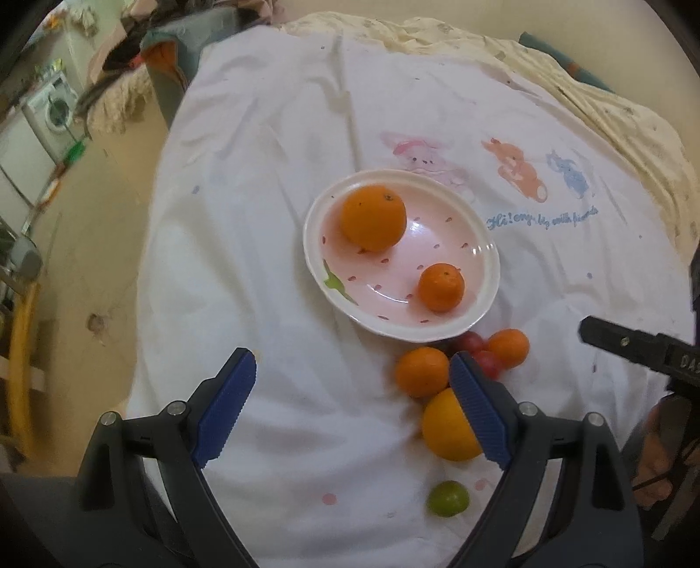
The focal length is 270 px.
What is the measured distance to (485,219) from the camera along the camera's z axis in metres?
0.30

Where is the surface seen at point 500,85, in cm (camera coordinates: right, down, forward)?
(42.1, -55.3, 52.5)

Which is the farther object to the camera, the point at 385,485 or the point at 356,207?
the point at 356,207

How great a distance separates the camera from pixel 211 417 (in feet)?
0.21

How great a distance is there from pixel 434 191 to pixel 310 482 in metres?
0.31

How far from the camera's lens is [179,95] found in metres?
0.29

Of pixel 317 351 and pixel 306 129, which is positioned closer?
pixel 317 351

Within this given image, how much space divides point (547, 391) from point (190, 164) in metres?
0.47

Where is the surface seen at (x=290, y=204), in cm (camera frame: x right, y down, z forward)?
(-6.3, -7.9, 26.7)

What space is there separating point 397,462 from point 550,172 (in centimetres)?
49.6

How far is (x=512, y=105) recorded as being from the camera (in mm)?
461

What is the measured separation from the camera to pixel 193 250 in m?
0.22

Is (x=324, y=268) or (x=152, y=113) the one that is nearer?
(x=324, y=268)

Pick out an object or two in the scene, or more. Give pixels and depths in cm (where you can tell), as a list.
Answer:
- pink plate (438, 244): 28.4 cm
- cream quilt (612, 113)
- small orange (440, 287): 22.0 cm
- washing machine (52, 112)
- green lime (448, 498): 14.2 cm
- big yellow-orange fruit (446, 430): 16.0 cm

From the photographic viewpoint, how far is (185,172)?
0.26 m

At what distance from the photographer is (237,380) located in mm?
87

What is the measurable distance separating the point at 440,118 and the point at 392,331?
0.38 meters

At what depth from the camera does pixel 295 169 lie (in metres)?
0.29
